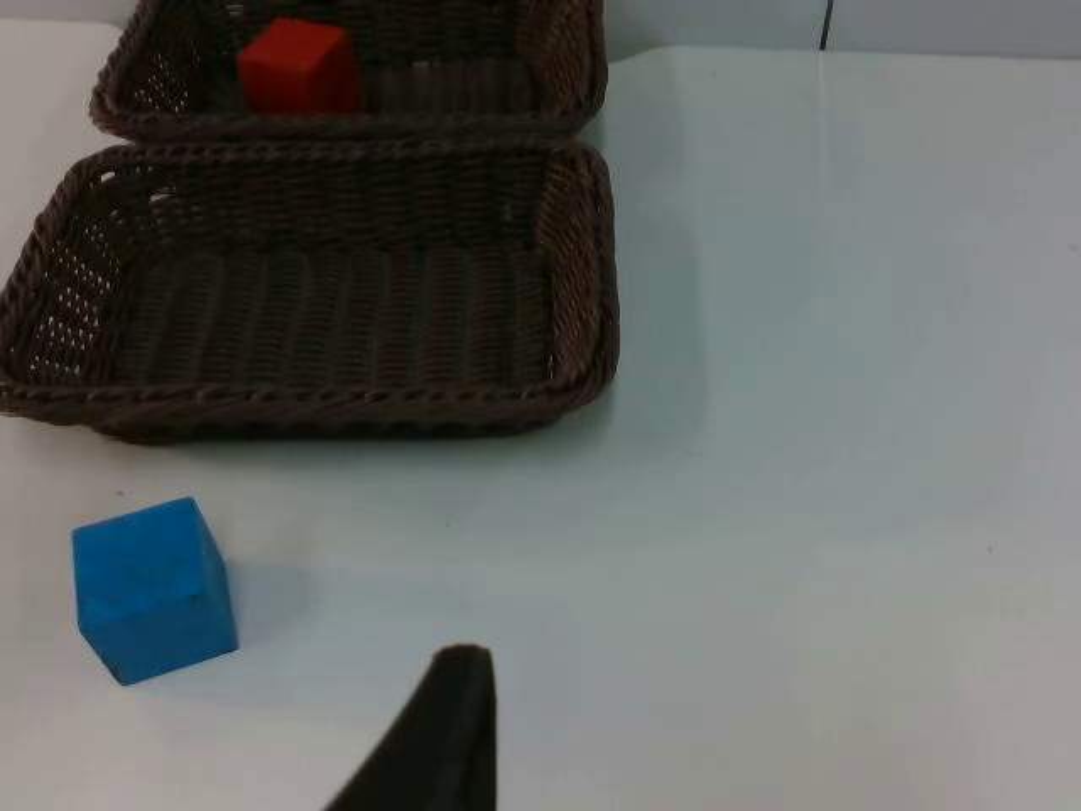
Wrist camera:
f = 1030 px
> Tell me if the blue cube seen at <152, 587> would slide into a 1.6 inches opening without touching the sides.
No.
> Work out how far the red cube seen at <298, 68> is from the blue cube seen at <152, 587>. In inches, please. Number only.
13.5
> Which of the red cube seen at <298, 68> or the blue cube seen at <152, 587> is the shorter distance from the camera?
blue cube
